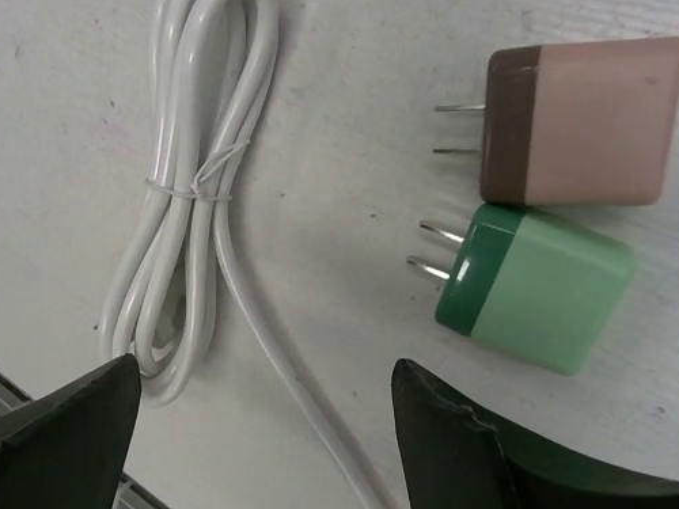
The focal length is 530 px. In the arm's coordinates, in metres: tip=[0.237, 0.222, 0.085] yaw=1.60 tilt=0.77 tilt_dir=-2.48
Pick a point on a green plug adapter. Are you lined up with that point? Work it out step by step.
Green plug adapter: at (537, 291)
Where the gripper would land, going straight down: (362, 308)
Error right in the picture ≈ 0.063 m
Error up in the picture ≈ 0.022 m
Picture right, in the arm's axes = (cos(yaw), sin(yaw)) = (cos(1.60), sin(1.60)) = (-0.029, 1.000)
Picture up, in the arm's axes = (-sin(yaw), cos(yaw)) = (-1.000, -0.029)
Move = error right · picture right + error up · picture up = 0.063 · (-0.029, 1.000) + 0.022 · (-1.000, -0.029) = (-0.024, 0.062) m
New position = tip + move = (0.237, 0.222) + (-0.024, 0.062) = (0.213, 0.284) m
Length of the move = √((-0.024)² + 0.062²) = 0.066 m
Lined up (within 0.02 m)? 0.066 ≥ 0.02, so no
